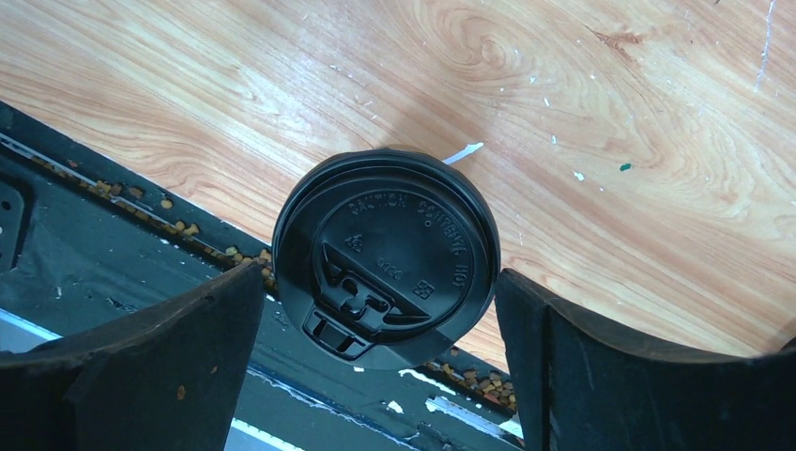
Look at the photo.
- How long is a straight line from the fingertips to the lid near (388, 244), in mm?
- 12 mm
